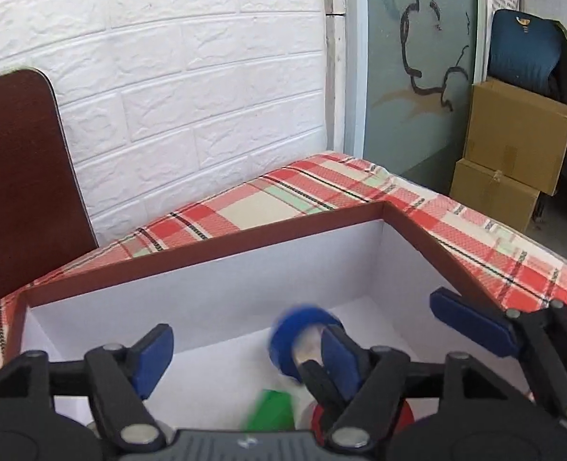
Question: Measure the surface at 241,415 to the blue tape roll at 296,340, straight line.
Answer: 0.065 m

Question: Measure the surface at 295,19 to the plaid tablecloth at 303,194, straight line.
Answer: 0.284 m

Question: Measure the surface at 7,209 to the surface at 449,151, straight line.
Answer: 1.234 m

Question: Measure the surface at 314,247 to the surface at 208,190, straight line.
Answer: 0.288 m

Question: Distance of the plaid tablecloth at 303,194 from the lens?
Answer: 0.455 m

